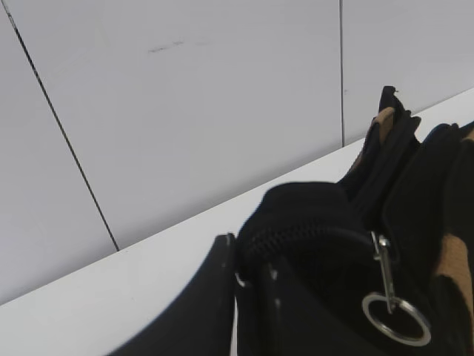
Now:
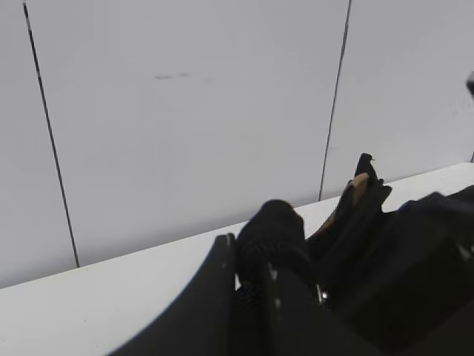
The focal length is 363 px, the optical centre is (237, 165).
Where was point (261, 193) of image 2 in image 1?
[281, 149]
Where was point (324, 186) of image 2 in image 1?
[345, 131]
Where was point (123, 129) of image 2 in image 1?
[130, 110]
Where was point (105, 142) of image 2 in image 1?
[116, 127]
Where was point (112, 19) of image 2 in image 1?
out of view
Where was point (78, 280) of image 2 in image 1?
[119, 262]
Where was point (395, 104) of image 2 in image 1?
[410, 29]
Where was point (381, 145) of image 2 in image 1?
[401, 76]
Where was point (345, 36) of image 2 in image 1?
out of view
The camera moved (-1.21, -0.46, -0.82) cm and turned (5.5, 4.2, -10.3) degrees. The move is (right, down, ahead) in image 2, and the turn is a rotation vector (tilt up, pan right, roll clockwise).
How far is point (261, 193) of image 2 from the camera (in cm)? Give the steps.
Same point in image 1: (281, 149)
Lens distortion: small
With the camera's turn undone = (281, 149) rotated by (-5.5, -4.2, 10.3) degrees = (253, 189)
Parallax in x = 253 - 261 = -8 px, too small to triangulate
Depth ≈ 57.2 cm
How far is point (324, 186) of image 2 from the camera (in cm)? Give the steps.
Same point in image 1: (345, 131)
Lens distortion: small
With the camera's turn undone = (345, 131) rotated by (-5.5, -4.2, 10.3) degrees = (318, 183)
Parallax in x = 318 - 324 = -6 px, too small to triangulate
Depth ≈ 63.0 cm
